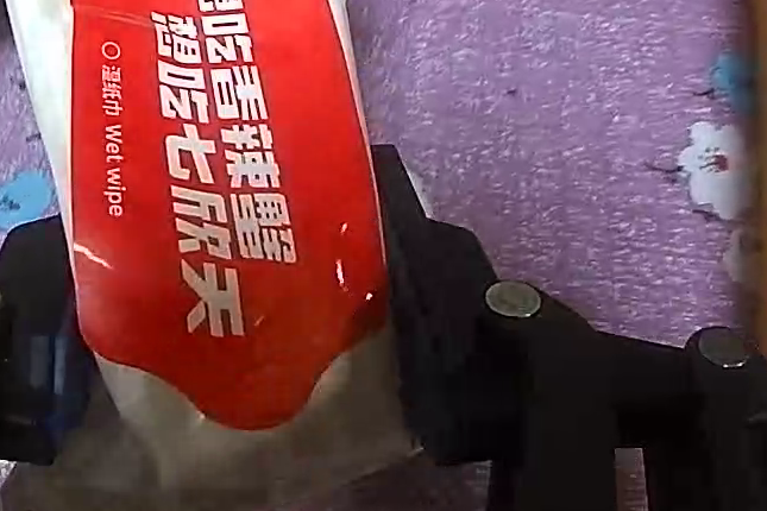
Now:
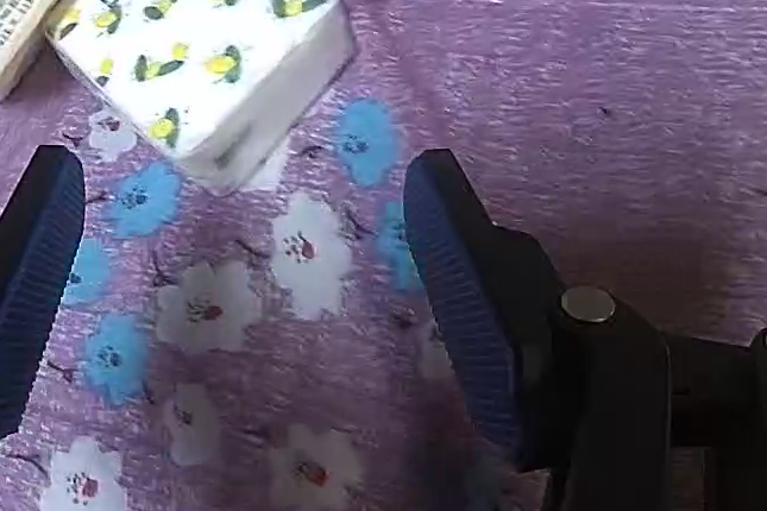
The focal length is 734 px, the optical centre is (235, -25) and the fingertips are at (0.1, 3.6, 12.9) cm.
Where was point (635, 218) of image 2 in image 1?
[535, 179]
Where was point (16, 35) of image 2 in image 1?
out of view
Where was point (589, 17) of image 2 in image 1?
[500, 16]
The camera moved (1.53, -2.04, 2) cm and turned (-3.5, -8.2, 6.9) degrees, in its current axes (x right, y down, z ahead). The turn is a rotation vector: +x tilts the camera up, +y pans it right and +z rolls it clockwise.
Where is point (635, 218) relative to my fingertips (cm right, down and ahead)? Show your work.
In image 1: (535, 179)
Lens distortion: too large to triangulate
Depth ~ 12.5 cm
Right of the camera ~ 8.0 cm
Down from the camera ~ 4.8 cm
Offset = (right, down, depth) - fingertips = (8.0, 4.8, 12.5) - (0.1, 3.6, 12.9) = (7.9, 1.2, -0.4) cm
Between the fingers? no
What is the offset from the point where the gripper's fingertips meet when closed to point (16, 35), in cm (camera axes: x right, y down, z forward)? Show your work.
In image 1: out of view, so can't triangulate
Depth ~ 18.7 cm
Right of the camera ~ -5.8 cm
Down from the camera ~ 1.6 cm
Offset = (right, down, depth) - fingertips = (-5.8, 1.6, 18.7) - (0.1, 3.6, 12.9) = (-5.9, -2.0, 5.8) cm
Between the fingers? no
